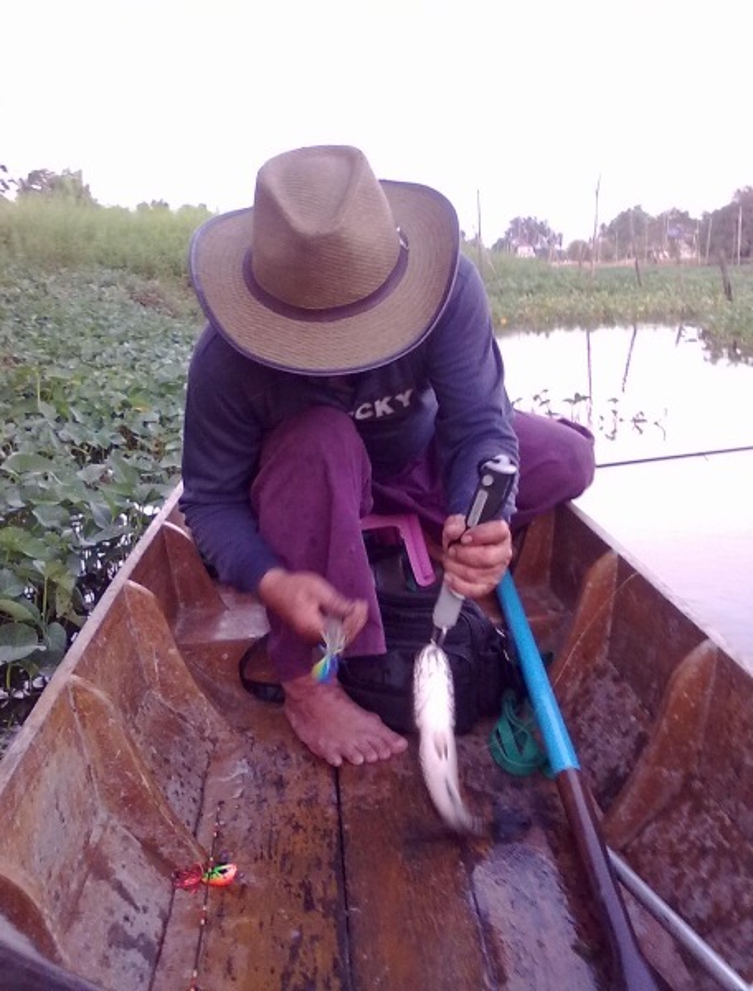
Say how far pixel <656, 668> is from the man in boat at <350, 415>.

59 cm

How far away from the viewer does the straw hat sit?

175 cm

What's the camera's distance to pixel <481, 687>?

216 cm

What is the distance between the fishing lure at <329, 651> and the straw hat at <326, 263>, measured point to point?

54 cm

